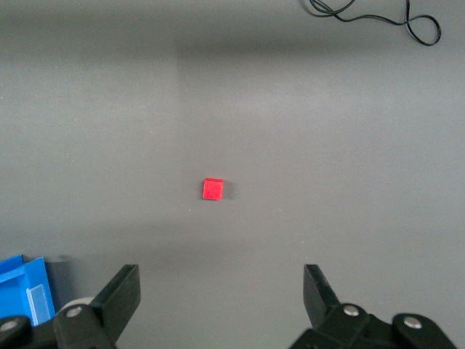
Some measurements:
The camera is separated from the red cube by 56.0 centimeters.
The red cube is approximately 3.6 centimeters in width.
